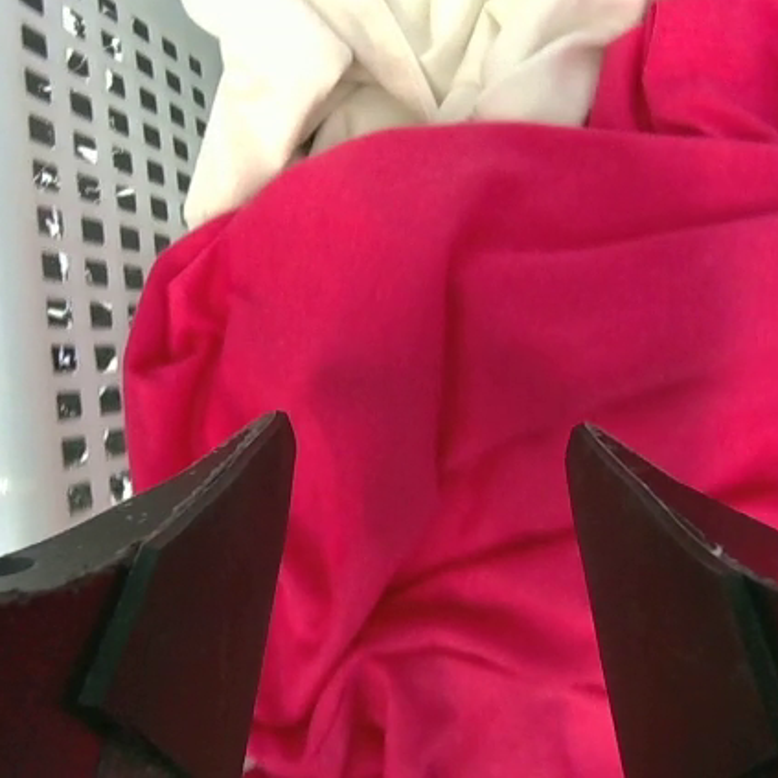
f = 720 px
Input: gap between jaw tips and the white basket @ <41, 427>? Roughly is fine.
Output: 79 mm
Input: How far left or right should I steer the arm to line up with the red cloth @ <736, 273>? Roughly is fine.
Output: 68 mm right
Input: What's the camera depth reading for the red cloth? Roughly is fine.
Output: 155 mm
